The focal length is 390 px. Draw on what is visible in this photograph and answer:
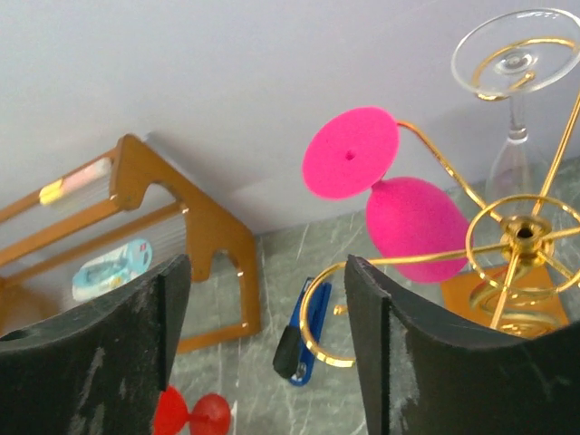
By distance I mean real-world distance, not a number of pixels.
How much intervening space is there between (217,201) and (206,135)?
148mm

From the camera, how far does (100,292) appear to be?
1.950 ft

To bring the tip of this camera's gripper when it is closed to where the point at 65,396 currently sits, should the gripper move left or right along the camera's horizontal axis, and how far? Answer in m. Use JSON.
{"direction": "left", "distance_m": 0.028}

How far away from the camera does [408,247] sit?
0.33 meters

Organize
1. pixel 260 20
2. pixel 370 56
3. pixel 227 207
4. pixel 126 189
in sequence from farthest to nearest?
pixel 227 207 > pixel 126 189 > pixel 370 56 > pixel 260 20

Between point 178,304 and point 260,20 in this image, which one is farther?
point 260,20

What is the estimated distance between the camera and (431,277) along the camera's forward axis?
1.180 ft

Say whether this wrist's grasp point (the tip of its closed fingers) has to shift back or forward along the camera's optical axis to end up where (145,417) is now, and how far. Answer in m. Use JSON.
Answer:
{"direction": "back", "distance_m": 0.050}

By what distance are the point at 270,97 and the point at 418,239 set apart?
243 millimetres

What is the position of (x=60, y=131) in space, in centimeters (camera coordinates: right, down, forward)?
(-30.2, -11.3, 50.8)

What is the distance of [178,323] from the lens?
13.1 cm

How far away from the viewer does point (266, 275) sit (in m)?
0.67

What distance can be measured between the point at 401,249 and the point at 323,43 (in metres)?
0.22

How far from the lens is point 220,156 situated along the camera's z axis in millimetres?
543

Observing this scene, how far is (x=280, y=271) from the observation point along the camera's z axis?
0.66m

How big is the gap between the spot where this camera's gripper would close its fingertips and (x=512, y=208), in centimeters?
14.8

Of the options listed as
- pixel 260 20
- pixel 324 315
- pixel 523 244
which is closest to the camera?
pixel 523 244

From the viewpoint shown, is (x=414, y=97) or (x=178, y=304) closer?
(x=178, y=304)

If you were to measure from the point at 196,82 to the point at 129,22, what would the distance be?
3.49 inches

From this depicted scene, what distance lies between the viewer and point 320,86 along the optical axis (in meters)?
0.44

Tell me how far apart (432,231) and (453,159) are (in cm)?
25.6

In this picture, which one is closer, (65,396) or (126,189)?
(65,396)

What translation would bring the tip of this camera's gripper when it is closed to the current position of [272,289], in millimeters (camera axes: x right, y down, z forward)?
(-21, 100, 497)

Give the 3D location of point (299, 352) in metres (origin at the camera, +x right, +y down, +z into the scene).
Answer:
(0.013, 0.182, 0.532)

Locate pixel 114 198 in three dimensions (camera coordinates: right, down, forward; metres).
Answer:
(-0.195, -0.022, 0.431)

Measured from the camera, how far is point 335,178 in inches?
10.73

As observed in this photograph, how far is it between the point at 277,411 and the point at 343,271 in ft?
0.72
